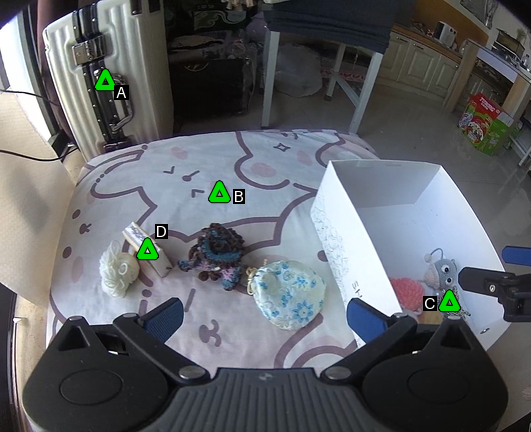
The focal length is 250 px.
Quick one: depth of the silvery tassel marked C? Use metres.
0.31

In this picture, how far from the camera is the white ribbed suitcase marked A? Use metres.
0.34

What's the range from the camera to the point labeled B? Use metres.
0.43

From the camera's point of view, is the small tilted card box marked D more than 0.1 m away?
Yes

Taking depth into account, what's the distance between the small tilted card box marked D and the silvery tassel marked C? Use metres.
0.46

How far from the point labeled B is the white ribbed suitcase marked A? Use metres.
0.35

